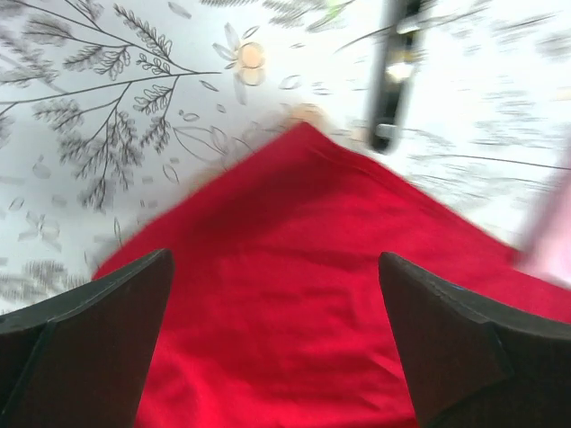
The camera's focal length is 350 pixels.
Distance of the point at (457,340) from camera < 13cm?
Yes.

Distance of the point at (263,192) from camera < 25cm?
Yes.

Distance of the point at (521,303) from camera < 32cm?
Yes.

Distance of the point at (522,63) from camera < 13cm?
No.

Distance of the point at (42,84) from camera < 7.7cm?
No.

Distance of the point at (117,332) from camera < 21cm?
Yes.

